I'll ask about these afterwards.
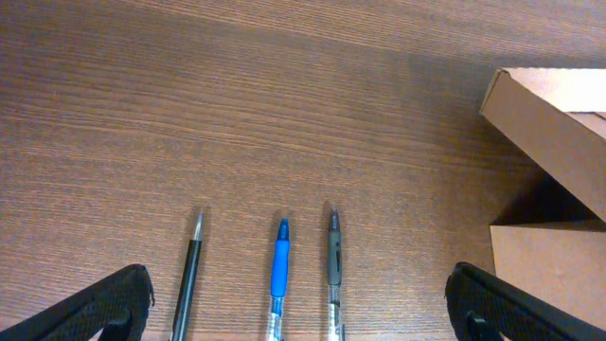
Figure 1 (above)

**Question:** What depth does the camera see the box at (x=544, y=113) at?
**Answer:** 20.7 centimeters

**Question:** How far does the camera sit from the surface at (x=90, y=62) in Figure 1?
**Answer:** 24.2 centimeters

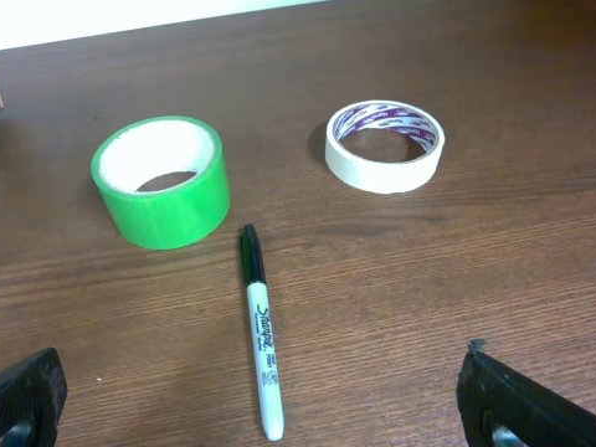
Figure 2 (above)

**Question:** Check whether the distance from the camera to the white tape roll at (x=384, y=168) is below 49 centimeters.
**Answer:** yes

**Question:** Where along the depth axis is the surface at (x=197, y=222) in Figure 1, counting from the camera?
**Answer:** 23.5 centimeters

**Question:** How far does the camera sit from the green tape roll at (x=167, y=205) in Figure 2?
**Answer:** 24.8 centimeters

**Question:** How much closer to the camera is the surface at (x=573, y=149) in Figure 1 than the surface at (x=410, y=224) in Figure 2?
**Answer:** 10.4 centimeters

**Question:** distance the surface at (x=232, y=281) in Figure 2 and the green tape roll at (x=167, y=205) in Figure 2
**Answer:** 6.5 centimeters

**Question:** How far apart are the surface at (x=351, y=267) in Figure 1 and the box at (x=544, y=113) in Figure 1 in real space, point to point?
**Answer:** 17.6 centimeters

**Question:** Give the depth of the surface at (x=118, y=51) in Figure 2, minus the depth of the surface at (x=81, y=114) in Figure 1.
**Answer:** 24.7 centimeters

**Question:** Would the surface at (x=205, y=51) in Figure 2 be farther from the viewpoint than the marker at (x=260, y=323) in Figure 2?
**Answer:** yes

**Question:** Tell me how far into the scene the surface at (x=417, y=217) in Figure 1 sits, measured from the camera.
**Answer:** 26.0 centimeters

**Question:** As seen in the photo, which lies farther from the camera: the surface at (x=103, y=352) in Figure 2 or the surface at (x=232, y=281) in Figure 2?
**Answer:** the surface at (x=232, y=281) in Figure 2

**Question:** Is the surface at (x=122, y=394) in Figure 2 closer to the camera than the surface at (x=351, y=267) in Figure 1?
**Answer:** yes

